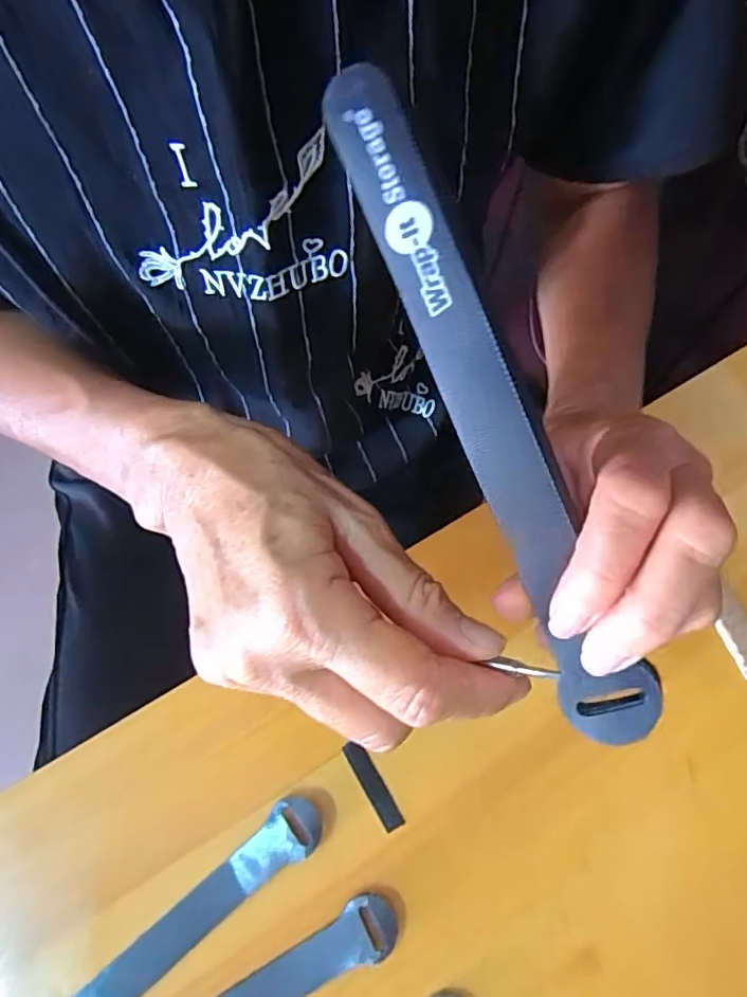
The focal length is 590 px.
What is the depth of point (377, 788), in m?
0.300
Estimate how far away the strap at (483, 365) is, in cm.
16.6
